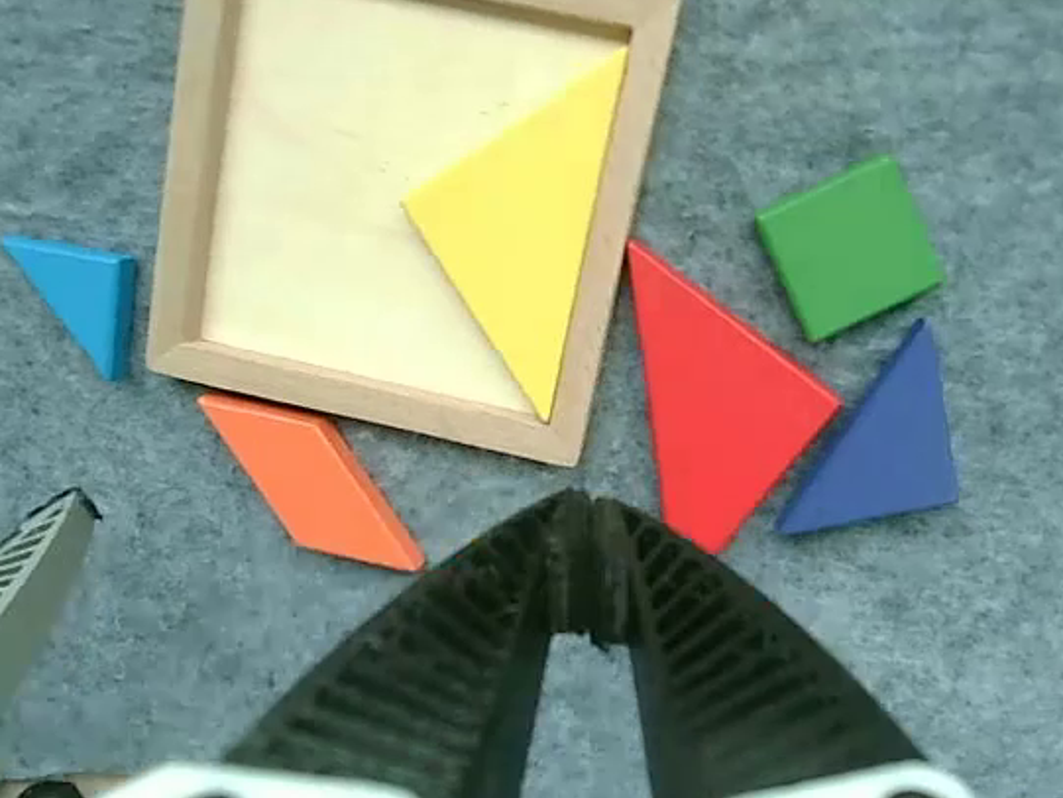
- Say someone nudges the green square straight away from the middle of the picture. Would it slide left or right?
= right
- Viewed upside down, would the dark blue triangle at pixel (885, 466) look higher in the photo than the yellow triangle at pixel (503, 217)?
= yes
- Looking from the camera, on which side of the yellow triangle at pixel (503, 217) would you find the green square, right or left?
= right
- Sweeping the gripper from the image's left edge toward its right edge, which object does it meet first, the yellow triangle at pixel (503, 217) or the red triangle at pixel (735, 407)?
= the yellow triangle
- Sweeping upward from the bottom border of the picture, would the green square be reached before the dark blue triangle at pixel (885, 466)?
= no
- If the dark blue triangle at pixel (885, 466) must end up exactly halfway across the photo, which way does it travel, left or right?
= left
